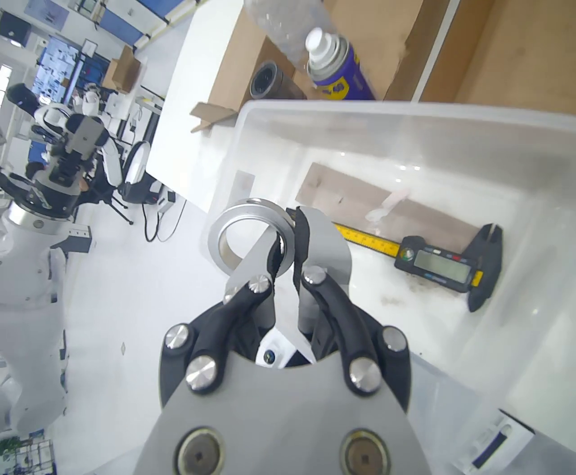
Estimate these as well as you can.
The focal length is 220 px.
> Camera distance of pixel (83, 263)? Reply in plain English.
In this image, the depth of pixel (83, 263) is roughly 397.3 cm.
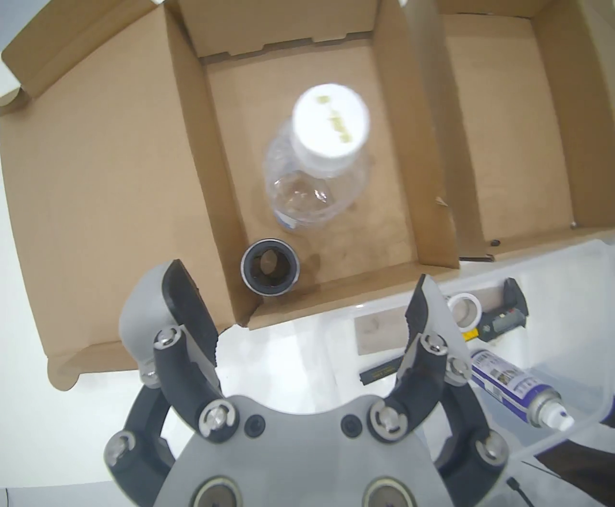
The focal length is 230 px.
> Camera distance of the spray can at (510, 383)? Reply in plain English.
In this image, the depth of the spray can at (510, 383) is roughly 22.5 cm.
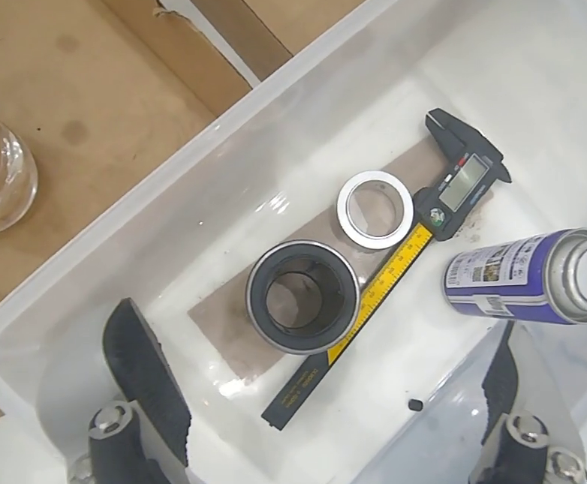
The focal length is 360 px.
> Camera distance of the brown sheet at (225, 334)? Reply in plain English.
In this image, the depth of the brown sheet at (225, 334) is roughly 22.1 cm.
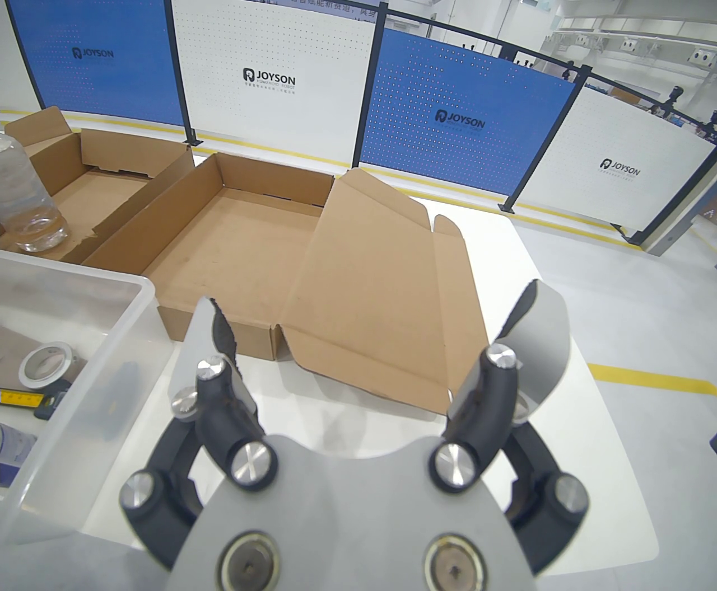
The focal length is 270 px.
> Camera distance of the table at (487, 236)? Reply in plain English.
In this image, the depth of the table at (487, 236) is roughly 54.1 cm.
